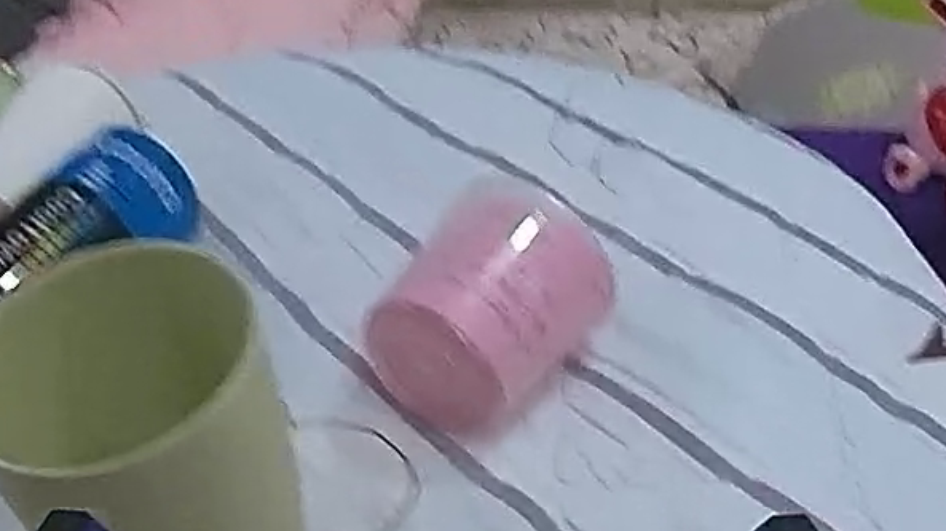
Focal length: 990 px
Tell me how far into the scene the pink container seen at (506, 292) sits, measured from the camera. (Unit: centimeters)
31.1 centimeters, roughly.
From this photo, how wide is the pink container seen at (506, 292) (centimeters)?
roughly 5.8 centimeters
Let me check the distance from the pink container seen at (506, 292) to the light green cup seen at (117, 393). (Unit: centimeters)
Straight line: 12.4 centimeters.
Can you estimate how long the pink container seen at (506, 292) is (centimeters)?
8.6 centimeters, roughly.
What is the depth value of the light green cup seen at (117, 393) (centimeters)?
Looks like 26.1 centimeters.
